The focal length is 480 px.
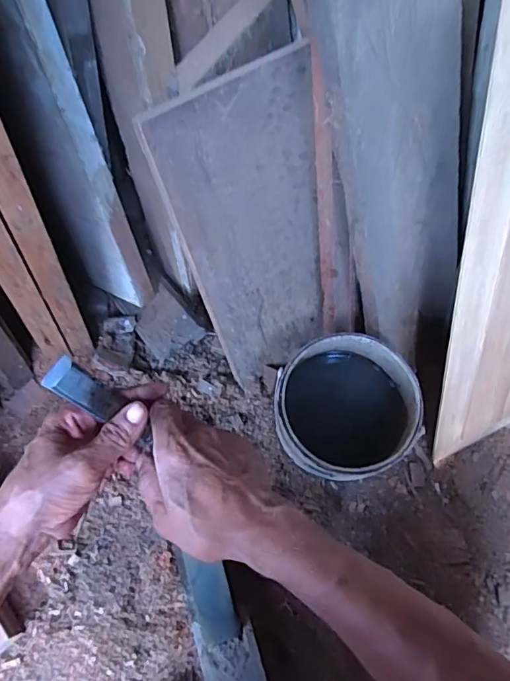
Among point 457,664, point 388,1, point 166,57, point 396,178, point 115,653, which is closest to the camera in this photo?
point 457,664

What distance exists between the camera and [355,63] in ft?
1.50

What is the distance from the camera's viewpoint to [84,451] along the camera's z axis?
35.1 centimetres

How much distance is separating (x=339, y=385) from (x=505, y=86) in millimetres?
427

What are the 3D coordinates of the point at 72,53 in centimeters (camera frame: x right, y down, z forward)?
(-20.9, -32.9, 55.2)

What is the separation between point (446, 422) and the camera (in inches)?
27.17

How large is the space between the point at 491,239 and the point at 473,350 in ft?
0.53

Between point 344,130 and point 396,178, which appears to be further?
point 396,178

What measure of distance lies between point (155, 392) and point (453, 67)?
1.576ft

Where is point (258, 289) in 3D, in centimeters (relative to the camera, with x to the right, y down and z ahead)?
(0.5, -7.3, 69.3)

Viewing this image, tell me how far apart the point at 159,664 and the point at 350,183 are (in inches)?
26.22

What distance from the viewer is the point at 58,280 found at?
2.039 feet

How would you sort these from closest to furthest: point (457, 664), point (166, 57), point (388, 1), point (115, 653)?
point (457, 664)
point (388, 1)
point (166, 57)
point (115, 653)

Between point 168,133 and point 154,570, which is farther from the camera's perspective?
point 154,570

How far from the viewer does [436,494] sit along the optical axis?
0.75m

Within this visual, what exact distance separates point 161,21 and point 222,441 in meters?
0.43

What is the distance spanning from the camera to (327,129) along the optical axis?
0.52 metres

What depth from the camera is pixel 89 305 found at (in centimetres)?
89.4

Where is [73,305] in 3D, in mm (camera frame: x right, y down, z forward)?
(-261, -51, 693)

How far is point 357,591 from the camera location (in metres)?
0.34

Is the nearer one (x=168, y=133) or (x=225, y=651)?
(x=168, y=133)

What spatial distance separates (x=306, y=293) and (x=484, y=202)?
1.110 feet

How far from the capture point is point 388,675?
34.4cm
